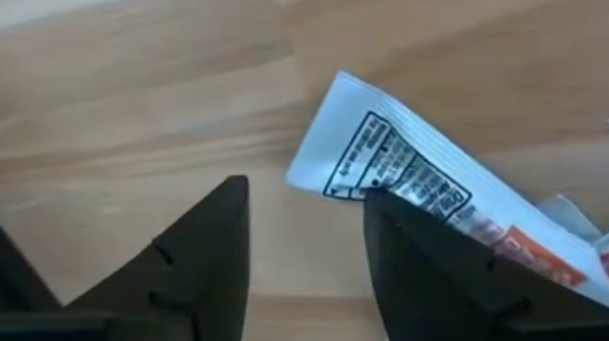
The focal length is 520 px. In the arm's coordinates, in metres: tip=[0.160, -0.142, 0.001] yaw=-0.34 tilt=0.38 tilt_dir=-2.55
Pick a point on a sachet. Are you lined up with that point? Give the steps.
Sachet: at (395, 164)
Going straight down, the gripper lands at: (314, 184)
Offset right in the image ≈ 0.017 m
Offset up in the image ≈ 0.010 m
Image right, in the arm's axes = (cos(yaw), sin(yaw)) = (cos(-0.34), sin(-0.34)) = (0.943, -0.333)
Image up, in the arm's axes = (-sin(yaw), cos(yaw)) = (0.333, 0.943)
Move = offset right × image right + offset up × image up = 0.017 × (0.943, -0.333) + 0.010 × (0.333, 0.943) = (0.019, 0.004) m
New position = tip + move = (0.160, -0.142) + (0.019, 0.004) = (0.179, -0.138) m
Distance to move = √(0.019² + 0.004²) = 0.019 m
Lined up (within 0.02 m)? 0.019 < 0.02, so yes
